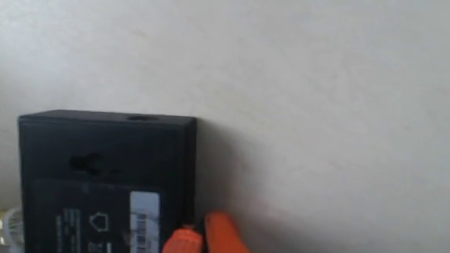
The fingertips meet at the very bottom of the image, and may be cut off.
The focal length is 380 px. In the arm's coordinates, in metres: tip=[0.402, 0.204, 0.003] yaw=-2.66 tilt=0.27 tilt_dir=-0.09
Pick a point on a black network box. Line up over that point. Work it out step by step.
Black network box: pixel (108, 178)
Spot straight below the gripper: (217, 224)
Offset right in the image ≈ -0.028 m
Offset up in the image ≈ 0.025 m
Image right, in the arm's axes = (cos(yaw), sin(yaw)) = (cos(-2.66), sin(-2.66)) = (-0.886, -0.463)
Image up, in the arm's axes = (-sin(yaw), cos(yaw)) = (0.463, -0.886)
Move = offset right · image right + offset up · image up = -0.028 · (-0.886, -0.463) + 0.025 · (0.463, -0.886) = (0.036, -0.009) m
Goal = tip + move = (0.402, 0.204) + (0.036, -0.009) = (0.438, 0.195) m
Length of the move = √(0.036² + (-0.009)²) = 0.037 m
Lined up already (within 0.02 m)? 0.037 ≥ 0.02, so no
